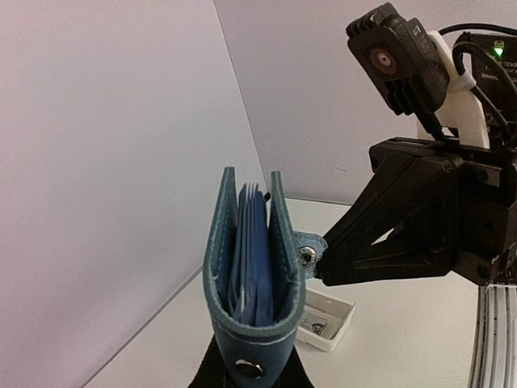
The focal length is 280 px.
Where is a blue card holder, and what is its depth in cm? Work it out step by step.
Location: (254, 278)
Opposite edges: (203, 277), (304, 277)
Size in the image = 304 - 203 = 101 px
Actual size: about 2.3 cm
Distance = focal length * actual size / size in the image = 280 * 2.3 / 101 = 6.4 cm
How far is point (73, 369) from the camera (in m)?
0.47
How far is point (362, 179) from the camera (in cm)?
81.2
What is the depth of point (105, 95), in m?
0.53
